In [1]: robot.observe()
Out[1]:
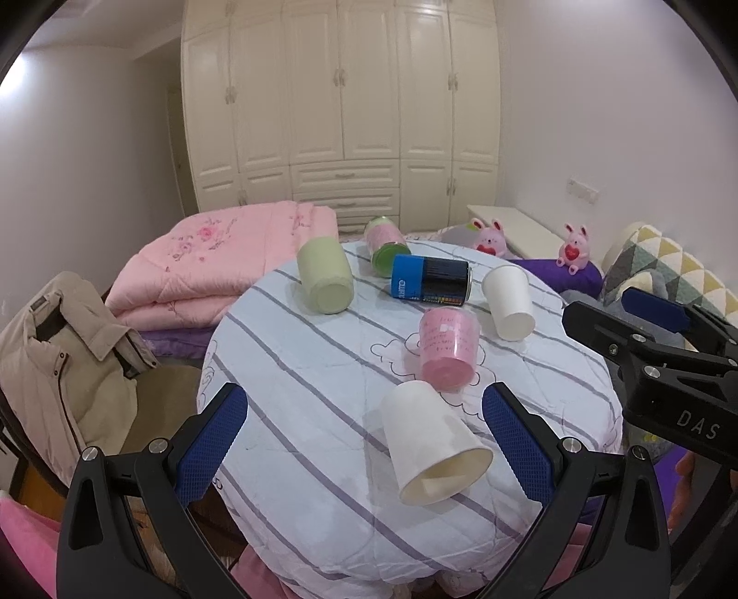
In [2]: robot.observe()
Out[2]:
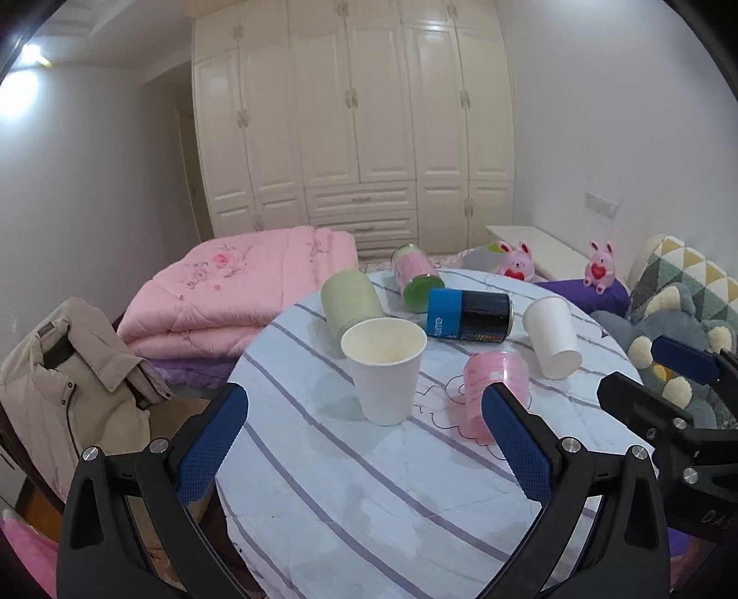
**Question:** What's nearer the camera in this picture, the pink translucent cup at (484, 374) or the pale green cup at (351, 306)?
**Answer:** the pink translucent cup

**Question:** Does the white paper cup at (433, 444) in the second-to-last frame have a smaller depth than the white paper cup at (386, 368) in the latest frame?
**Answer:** yes

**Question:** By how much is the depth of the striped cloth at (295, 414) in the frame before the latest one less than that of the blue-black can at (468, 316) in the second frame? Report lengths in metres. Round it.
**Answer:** 0.08 metres

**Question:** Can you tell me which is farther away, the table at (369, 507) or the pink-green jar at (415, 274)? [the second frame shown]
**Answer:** the pink-green jar

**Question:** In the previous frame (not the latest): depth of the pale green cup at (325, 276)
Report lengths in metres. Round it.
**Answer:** 0.36 metres

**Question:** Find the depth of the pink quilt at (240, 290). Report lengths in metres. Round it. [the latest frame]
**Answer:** 0.90 metres

